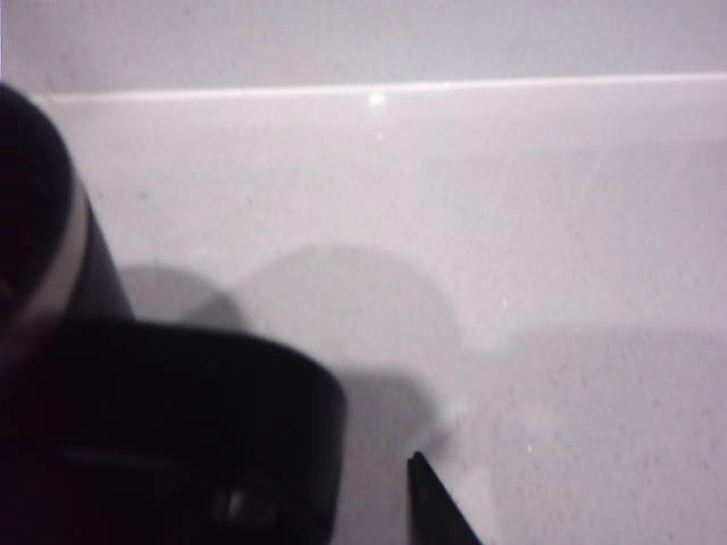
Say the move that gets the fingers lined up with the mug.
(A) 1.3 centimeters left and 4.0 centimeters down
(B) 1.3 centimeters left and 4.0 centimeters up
B

